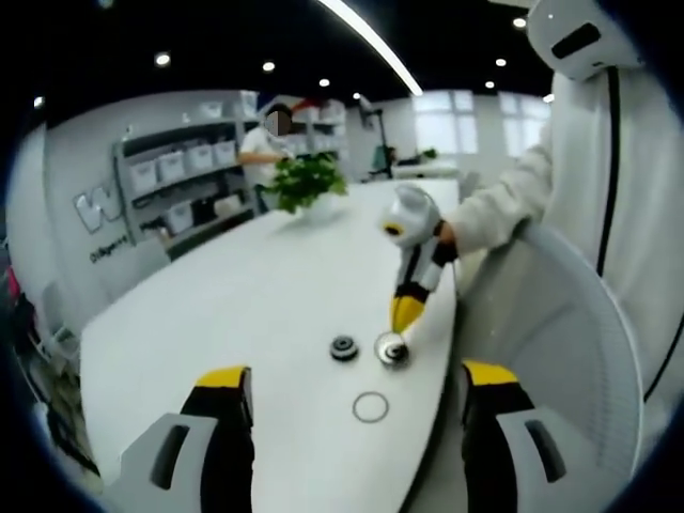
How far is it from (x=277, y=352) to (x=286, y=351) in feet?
0.057

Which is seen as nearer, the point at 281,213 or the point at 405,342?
the point at 405,342

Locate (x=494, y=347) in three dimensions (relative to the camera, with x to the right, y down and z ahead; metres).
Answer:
(0.187, 0.111, 0.238)

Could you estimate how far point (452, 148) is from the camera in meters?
4.296

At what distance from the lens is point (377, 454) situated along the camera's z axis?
17.9 cm

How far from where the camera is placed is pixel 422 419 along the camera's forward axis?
21.1cm

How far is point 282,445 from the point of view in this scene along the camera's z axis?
19.6 centimetres

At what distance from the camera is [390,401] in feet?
0.796

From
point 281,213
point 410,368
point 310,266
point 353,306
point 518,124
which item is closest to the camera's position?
point 410,368

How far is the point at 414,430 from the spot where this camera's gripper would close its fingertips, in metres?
0.171

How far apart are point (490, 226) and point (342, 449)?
357 mm

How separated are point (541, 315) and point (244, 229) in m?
1.293

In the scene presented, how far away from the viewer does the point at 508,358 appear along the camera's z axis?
0.202 m

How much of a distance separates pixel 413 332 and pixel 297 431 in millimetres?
229

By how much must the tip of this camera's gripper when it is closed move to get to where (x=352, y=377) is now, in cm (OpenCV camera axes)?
(-0.2, 10.0, 17.0)

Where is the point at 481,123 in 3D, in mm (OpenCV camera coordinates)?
(2906, -3106, 3737)

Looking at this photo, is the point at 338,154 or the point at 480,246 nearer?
the point at 480,246

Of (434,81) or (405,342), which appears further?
(434,81)

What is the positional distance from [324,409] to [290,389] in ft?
0.200

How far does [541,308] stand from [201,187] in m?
3.121

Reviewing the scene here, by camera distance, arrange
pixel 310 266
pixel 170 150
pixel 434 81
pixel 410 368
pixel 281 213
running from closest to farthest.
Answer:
1. pixel 410 368
2. pixel 310 266
3. pixel 281 213
4. pixel 170 150
5. pixel 434 81

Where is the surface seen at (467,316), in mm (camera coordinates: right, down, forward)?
(199, 93, 345)

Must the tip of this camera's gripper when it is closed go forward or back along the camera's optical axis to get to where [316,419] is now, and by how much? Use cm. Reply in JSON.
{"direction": "forward", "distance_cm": 11.5}

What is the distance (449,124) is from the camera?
4.094 meters

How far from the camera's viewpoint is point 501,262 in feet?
0.997

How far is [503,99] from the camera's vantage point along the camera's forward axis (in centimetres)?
319.2

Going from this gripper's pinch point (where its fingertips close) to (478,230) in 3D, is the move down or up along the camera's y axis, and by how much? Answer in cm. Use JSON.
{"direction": "up", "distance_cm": 10.7}
